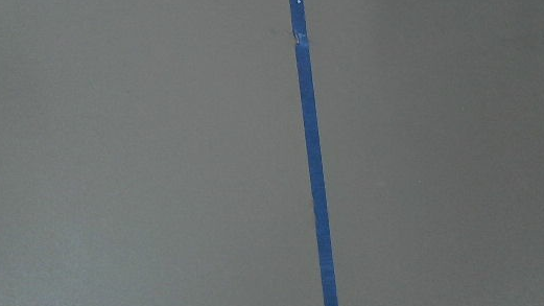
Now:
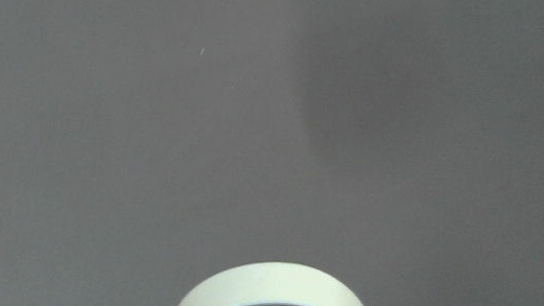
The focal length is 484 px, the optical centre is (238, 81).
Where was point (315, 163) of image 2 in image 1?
out of view
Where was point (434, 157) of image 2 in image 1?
out of view
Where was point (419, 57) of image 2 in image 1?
out of view
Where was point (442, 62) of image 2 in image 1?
out of view
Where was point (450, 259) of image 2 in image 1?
out of view
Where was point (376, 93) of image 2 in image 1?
out of view
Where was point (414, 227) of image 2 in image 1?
out of view
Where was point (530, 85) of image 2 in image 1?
out of view
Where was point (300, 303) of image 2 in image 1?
out of view
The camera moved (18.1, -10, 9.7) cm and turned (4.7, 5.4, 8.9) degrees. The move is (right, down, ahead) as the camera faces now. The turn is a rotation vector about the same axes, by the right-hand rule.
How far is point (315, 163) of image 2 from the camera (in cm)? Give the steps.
In image 1: out of view, so can't triangulate
Estimated depth ~ 27.8 cm
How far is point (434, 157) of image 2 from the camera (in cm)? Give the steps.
In image 1: out of view, so can't triangulate
Estimated depth ~ 28.0 cm
